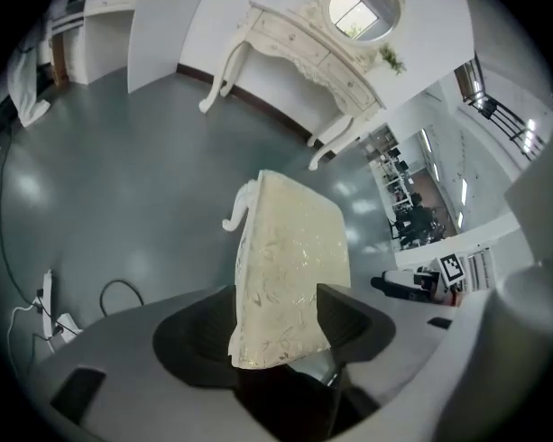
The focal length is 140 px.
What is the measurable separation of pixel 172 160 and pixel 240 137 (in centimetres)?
49.6

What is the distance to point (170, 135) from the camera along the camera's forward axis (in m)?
0.586

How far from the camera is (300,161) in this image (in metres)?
1.143

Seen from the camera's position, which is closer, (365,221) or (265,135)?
(265,135)

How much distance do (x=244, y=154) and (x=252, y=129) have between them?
0.338 metres

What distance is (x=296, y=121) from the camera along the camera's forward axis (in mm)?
1211

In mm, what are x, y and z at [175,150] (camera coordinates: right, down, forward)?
(-537, -375, 578)

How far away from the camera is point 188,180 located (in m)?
0.569

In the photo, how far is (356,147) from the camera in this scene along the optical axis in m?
2.943

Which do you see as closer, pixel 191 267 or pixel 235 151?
pixel 191 267

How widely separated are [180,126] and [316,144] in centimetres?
130.0

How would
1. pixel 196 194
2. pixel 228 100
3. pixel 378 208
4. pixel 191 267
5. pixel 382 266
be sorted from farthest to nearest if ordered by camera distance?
pixel 378 208 → pixel 382 266 → pixel 228 100 → pixel 196 194 → pixel 191 267

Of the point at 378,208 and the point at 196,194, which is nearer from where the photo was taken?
the point at 196,194

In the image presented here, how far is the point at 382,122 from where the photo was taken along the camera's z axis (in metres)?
2.773

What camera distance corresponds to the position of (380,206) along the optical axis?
2129 millimetres

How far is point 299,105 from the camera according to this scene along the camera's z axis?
106.4 cm

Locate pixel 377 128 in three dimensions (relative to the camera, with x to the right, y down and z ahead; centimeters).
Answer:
(295.9, -269.8, 298.2)

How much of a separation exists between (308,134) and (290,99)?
0.412 metres

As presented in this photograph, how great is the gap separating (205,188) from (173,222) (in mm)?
220

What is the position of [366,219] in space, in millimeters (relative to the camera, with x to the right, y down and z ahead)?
(1149, -14, 1557)

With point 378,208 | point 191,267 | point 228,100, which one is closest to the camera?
point 191,267

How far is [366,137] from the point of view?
3.235m

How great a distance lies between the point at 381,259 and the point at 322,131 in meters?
1.665
